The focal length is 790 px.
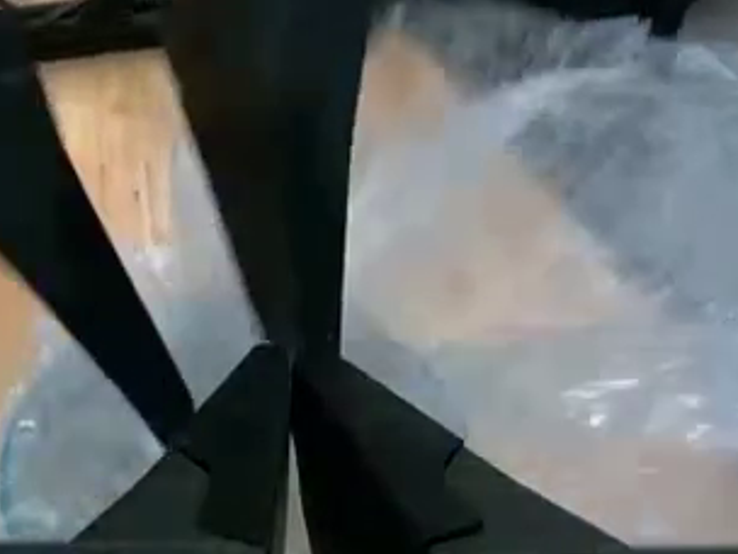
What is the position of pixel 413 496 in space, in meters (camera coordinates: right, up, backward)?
(0.003, -0.018, -0.067)

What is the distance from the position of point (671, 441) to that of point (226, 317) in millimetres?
163

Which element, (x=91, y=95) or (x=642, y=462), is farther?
(x=91, y=95)

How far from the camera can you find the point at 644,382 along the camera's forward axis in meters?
0.28

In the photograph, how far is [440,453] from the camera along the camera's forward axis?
7.6 cm

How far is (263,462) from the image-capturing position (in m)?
0.07

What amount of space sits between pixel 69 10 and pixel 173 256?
0.28 metres

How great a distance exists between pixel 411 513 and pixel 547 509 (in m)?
0.01

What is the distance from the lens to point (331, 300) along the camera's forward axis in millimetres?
137

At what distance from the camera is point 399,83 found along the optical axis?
0.48 metres

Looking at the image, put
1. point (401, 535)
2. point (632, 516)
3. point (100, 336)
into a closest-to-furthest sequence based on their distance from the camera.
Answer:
point (401, 535) < point (100, 336) < point (632, 516)

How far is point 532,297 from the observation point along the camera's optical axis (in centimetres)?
31.2

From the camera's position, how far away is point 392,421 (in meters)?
0.08

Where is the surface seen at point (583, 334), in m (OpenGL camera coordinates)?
(0.073, -0.020, -0.295)

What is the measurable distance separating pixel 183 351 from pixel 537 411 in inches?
5.16

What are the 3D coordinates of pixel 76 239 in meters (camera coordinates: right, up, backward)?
(-0.041, 0.005, -0.106)

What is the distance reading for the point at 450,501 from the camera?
67 millimetres

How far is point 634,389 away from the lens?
0.907ft

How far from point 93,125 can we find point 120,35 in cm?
11.9

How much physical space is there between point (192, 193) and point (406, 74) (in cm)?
17.2

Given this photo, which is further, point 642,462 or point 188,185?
point 188,185

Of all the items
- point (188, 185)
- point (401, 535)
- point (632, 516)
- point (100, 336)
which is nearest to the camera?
point (401, 535)

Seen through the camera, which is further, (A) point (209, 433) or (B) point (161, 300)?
(B) point (161, 300)
